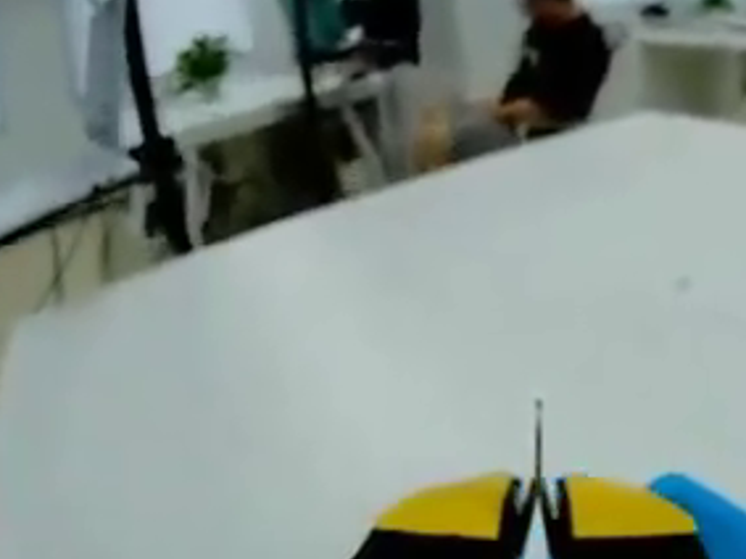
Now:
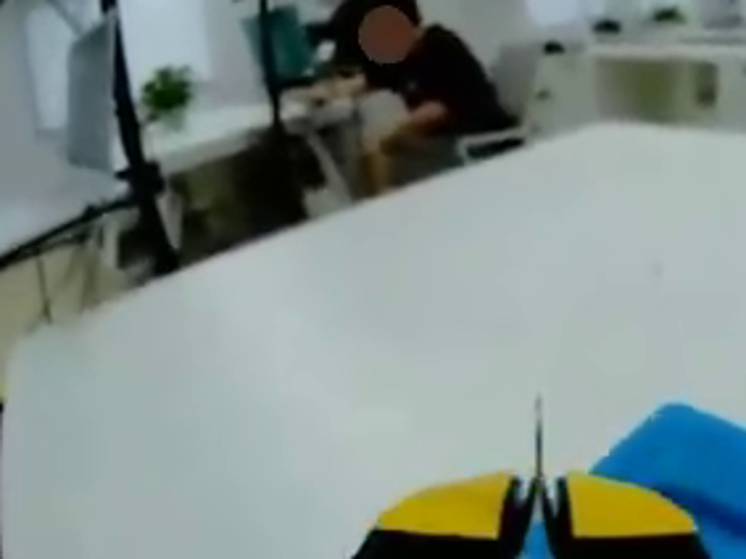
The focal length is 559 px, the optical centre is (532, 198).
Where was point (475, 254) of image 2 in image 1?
[491, 256]
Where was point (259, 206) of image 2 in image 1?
[289, 181]
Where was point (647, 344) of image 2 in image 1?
[663, 378]
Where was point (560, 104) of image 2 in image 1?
[603, 87]
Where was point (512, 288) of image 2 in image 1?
[525, 299]
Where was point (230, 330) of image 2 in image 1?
[226, 327]
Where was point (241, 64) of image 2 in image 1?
[276, 35]
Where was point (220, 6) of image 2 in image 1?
out of view
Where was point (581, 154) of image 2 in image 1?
[615, 146]
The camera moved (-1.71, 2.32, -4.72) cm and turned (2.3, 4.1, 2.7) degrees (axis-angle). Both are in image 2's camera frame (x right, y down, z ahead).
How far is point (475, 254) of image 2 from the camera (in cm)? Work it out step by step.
In image 1: (491, 256)
Lens distortion: small
With the camera's turn undone = (491, 256) rotated by (-2.3, -4.1, -2.7) degrees = (454, 282)
Parallax in y = 282 − 254 = 28 px
Pixels from centre = 282 − 198 = 84 px
Depth = (focal length × move down − pixels from centre × move ahead) / parallax = (559 × 2.32 − 84 × (-4.72)) / 28 = (1296.88 − (-396.48)) / 28 = 1693.36 / 28 = 60.5 cm
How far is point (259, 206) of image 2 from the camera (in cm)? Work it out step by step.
In image 1: (289, 181)
Lens distortion: too large to triangulate
Estimated depth ≈ 233.4 cm
